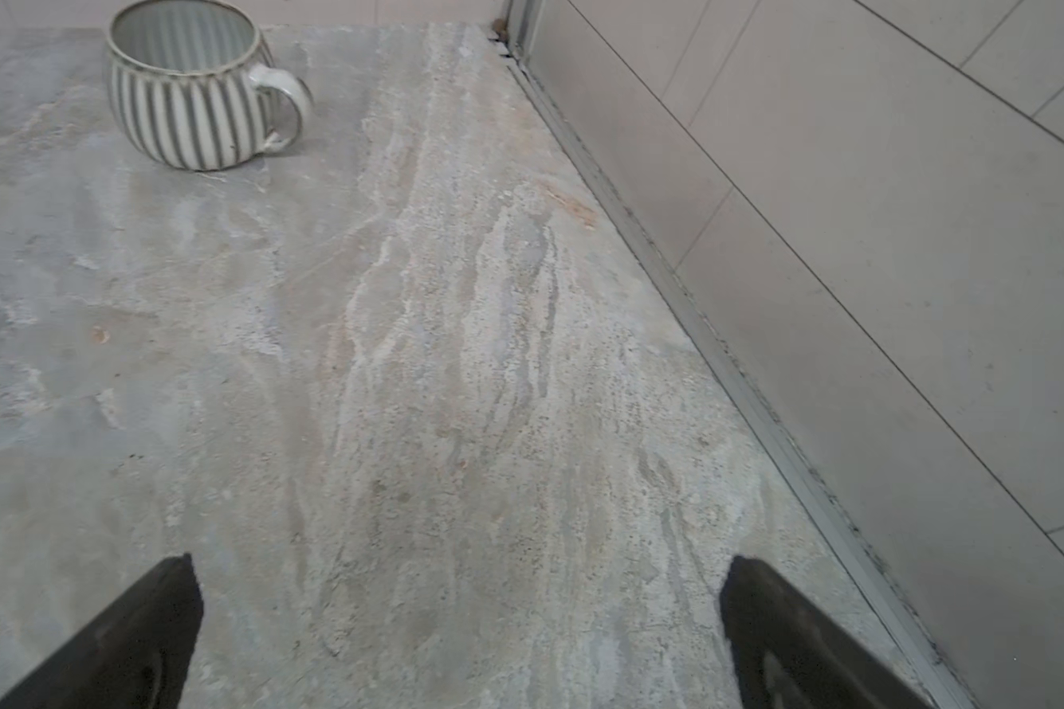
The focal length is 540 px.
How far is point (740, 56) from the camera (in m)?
0.367
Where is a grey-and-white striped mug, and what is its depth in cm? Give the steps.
Position in the image: (191, 100)
Edges: (107, 85), (303, 82)
Apparent size = sqrt((303 - 107)**2 + (85 - 82)**2) = 196 px
True size ~ 11.2 cm
Distance = focal length * true size / apparent size = 540 * 11.2 / 196 = 30.9 cm
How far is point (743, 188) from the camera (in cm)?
38.2
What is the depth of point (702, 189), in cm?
41.5
